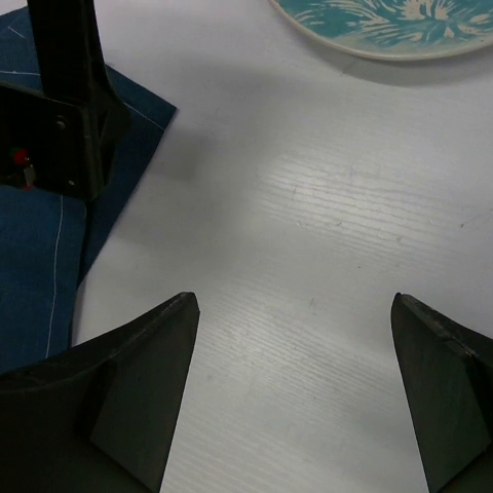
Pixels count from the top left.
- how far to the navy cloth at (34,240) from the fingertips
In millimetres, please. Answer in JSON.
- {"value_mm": 247}
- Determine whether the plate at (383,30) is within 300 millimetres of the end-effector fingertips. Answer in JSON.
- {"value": true}
